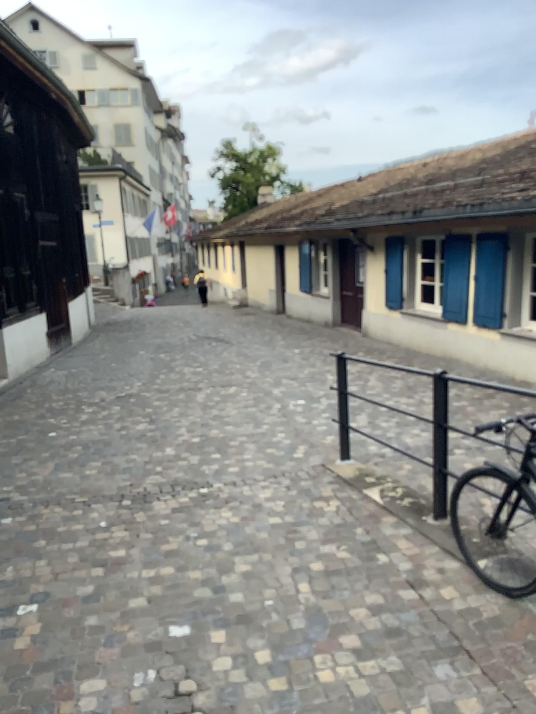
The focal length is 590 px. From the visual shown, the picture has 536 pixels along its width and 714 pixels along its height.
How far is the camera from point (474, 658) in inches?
95.5

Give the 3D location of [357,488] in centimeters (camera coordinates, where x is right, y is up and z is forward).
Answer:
(69, -106, 447)

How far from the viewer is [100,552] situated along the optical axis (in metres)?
3.54

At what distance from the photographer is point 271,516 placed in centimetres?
402

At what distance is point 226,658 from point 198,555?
1.00 m

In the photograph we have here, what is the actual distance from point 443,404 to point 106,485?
2.73 m

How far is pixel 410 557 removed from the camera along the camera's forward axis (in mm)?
3334

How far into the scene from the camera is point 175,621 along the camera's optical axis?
279 cm

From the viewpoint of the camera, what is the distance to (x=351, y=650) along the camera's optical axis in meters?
2.53

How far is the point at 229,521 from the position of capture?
155 inches

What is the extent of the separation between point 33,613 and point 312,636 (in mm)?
1387

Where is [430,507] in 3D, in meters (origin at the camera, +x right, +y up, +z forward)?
(1.09, -1.06, 3.91)

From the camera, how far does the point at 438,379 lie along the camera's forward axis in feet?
11.5

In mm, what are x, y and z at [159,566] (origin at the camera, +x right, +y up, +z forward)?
(-615, -1240, 3342)

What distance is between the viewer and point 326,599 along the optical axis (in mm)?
2943
